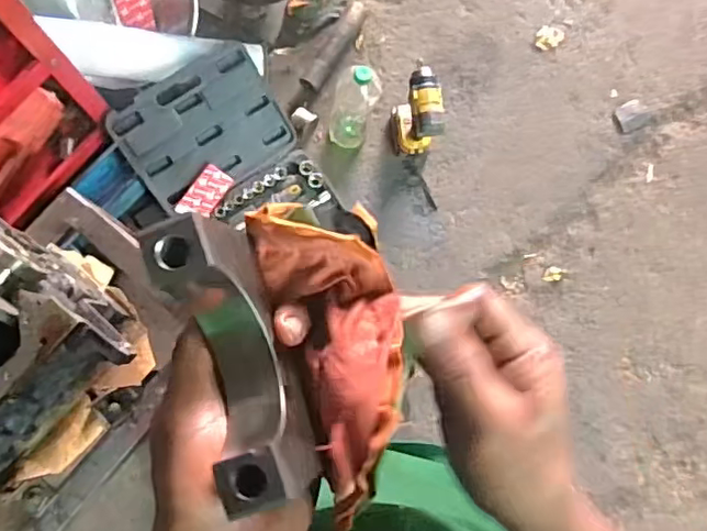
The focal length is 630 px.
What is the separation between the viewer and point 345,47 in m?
1.534

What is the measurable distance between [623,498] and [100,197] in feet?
4.561

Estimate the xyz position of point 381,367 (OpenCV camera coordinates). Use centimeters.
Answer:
(1.2, 4.4, 26.9)

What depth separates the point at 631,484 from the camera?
1.484m

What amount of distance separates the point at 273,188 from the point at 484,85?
0.576 meters

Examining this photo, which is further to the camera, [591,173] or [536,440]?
[591,173]

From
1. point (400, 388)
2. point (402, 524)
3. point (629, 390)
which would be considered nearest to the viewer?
point (400, 388)

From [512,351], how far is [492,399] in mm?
28

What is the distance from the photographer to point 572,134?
1.565m

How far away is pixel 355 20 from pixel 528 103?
46.2 centimetres

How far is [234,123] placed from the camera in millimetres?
1404

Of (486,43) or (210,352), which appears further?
(486,43)

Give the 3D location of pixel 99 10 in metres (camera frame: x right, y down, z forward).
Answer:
(-0.578, -0.579, 1.487)

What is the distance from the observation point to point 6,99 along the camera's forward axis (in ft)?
3.550

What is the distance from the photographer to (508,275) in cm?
151.2

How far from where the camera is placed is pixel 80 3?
1.458m

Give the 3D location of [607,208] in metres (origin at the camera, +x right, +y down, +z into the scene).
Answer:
(0.635, -0.141, 1.566)

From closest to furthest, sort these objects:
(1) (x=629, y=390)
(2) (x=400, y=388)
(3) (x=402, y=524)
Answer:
(2) (x=400, y=388) < (3) (x=402, y=524) < (1) (x=629, y=390)

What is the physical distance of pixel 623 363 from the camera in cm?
152.8

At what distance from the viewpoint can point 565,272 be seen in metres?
1.525

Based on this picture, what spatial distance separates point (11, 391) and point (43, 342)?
7.1 cm

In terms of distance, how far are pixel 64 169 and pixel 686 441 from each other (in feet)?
5.138

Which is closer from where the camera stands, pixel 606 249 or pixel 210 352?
pixel 210 352
